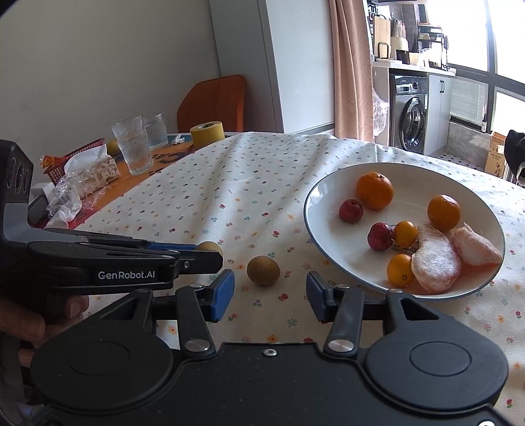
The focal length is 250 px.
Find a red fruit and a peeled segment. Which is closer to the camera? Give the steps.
Red fruit: at (350, 210), depth: about 24.4 cm
Peeled segment: at (436, 265), depth: about 15.0 cm
Depths: 15.0 < 24.4
Closer to the camera: peeled segment
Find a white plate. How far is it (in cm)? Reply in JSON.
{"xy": [341, 242], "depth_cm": 22.8}
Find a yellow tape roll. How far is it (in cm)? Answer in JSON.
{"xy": [206, 133], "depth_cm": 53.9}
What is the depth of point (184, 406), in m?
0.036
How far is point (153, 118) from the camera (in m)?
0.611
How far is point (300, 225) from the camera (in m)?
0.267
